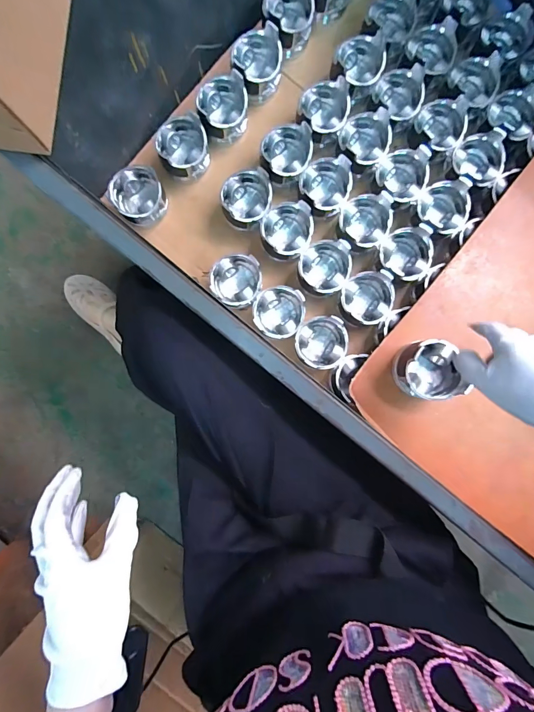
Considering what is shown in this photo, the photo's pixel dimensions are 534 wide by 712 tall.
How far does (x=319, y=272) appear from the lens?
2.081 feet

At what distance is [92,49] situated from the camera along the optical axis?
458mm

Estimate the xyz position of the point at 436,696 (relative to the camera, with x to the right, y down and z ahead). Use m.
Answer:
(0.082, 0.165, 0.175)

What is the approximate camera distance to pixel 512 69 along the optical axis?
63.8cm

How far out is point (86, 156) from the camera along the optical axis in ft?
1.797

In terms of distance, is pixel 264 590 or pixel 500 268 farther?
pixel 500 268

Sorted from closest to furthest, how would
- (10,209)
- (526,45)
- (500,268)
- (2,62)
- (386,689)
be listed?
(386,689) < (2,62) < (500,268) < (526,45) < (10,209)

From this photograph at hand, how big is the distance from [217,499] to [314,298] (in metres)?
0.384

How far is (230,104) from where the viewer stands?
0.633 m

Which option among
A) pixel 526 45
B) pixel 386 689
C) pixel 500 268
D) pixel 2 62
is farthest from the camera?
pixel 526 45

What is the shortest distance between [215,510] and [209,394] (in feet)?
0.489

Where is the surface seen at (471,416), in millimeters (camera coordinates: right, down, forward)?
(316, 95, 560)

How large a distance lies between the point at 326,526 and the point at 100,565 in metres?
0.215

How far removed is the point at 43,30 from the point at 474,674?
22.08 inches

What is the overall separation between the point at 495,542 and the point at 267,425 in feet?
0.787

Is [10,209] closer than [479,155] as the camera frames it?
No

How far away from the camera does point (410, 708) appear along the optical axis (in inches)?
6.86

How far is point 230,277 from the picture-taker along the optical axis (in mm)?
625

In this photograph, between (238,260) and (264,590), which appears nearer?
(264,590)

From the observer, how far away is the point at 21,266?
1.022 m

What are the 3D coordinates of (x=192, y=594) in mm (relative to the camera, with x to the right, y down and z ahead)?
(-88, 281, 418)

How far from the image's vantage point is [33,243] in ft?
3.356

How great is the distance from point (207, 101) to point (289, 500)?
649 mm
